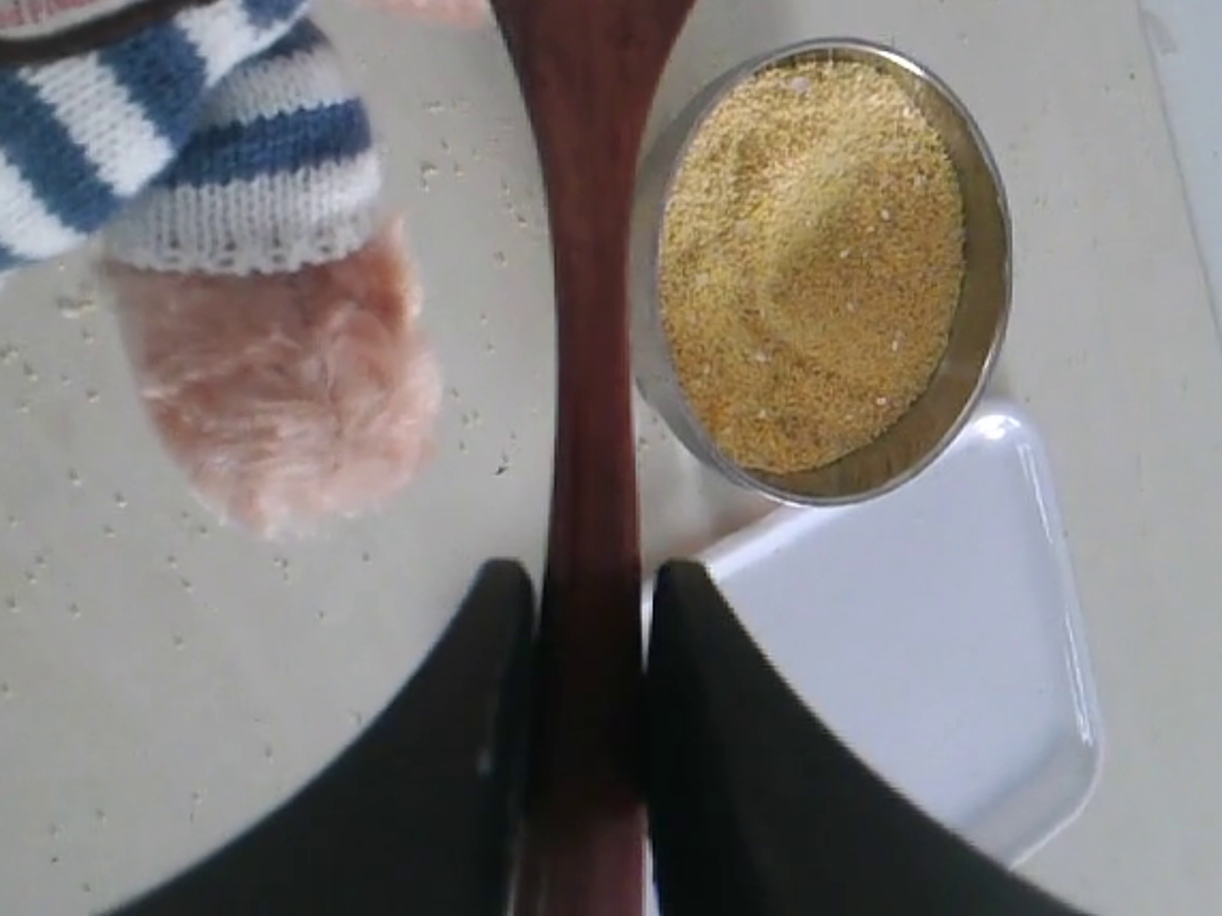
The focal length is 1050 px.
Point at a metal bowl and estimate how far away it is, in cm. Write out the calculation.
Pixel: (908, 446)
Edges: (815, 41), (826, 504)
Apparent span = sqrt((826 - 815)^2 + (504 - 41)^2) = 463 px
True span ≈ 13.7 cm
Depth = focal length * true span / apparent span = 1050 * 13.7 / 463 = 31.1 cm
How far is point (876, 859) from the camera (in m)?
0.066
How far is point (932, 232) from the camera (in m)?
0.356
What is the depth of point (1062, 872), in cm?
48.3
